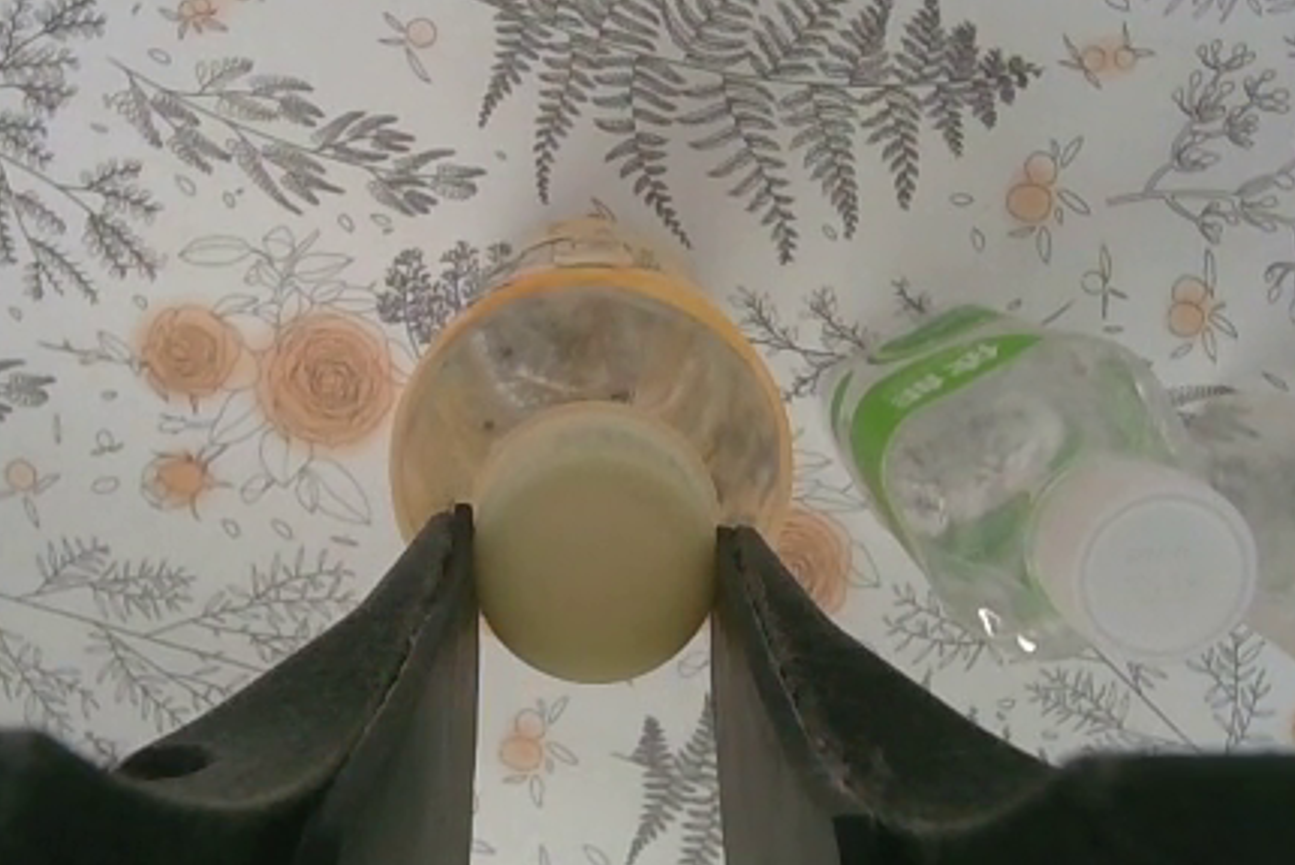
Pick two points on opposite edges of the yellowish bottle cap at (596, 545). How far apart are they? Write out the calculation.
Actual size ≈ 3.4 cm
Opposite edges: (596, 402), (596, 682)
Size in pixels = 682 - 402 = 280 px
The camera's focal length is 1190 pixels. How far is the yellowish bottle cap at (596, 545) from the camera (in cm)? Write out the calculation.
Depth = focal length · actual size / size in pixels = 1190 · 3.4 / 280 = 14.4 cm
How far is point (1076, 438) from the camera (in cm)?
22.2
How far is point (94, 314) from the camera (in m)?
0.348
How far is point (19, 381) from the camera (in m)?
0.351
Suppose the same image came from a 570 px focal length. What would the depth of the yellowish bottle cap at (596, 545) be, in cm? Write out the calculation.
Depth = focal length · actual size / size in pixels = 570 · 3.4 / 280 = 6.9 cm
